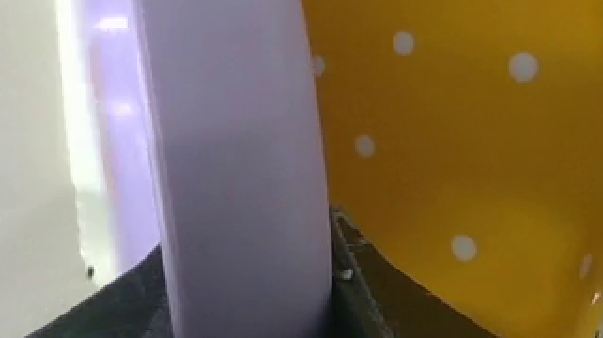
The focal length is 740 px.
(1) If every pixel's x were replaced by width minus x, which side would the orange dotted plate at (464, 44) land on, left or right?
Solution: Left.
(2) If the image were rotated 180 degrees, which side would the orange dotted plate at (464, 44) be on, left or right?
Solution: Left.
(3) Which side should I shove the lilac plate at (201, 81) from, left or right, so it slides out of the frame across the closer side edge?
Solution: Right.
